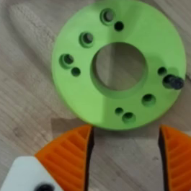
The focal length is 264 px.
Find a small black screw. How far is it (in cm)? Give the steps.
Location: (174, 82)
Edge pixels: (163, 79), (183, 86)
Size in pixels = √((183 - 163)² + (86 - 79)²) = 21 px
Actual size ≈ 1.4 cm
Depth = focal length × actual size / size in pixels = 264 × 1.4 / 21 = 17.6 cm
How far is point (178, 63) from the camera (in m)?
0.17
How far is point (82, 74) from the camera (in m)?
0.17
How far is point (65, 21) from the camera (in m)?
0.18
